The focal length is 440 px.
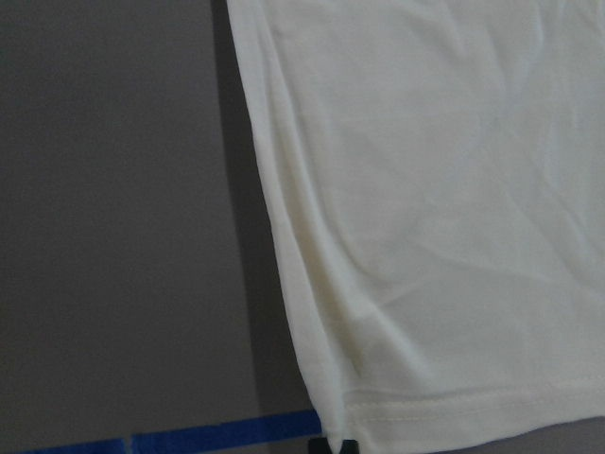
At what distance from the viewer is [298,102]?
0.173m

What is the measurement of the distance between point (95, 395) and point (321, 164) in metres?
0.121

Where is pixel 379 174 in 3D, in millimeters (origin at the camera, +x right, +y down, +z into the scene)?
(31, -22, 179)

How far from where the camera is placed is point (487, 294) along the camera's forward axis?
0.617 feet

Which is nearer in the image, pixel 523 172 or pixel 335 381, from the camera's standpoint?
pixel 335 381

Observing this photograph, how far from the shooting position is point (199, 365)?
0.546ft

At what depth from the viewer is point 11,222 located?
155mm

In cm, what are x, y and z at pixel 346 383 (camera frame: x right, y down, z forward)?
(1.7, 6.1, 17.4)

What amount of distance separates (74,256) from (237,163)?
68mm

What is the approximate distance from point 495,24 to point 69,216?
190 mm

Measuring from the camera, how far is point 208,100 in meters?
0.168

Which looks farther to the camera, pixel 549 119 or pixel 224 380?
pixel 549 119

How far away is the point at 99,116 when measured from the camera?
0.161 m

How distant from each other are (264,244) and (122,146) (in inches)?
2.51

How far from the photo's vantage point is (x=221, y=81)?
169 millimetres

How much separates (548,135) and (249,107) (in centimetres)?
13.2

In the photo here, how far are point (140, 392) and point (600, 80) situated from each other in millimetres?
237

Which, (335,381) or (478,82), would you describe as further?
(478,82)

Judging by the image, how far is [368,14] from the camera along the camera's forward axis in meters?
0.178

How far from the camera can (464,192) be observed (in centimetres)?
18.7

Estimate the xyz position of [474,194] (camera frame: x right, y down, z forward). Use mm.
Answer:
(73, -15, 188)
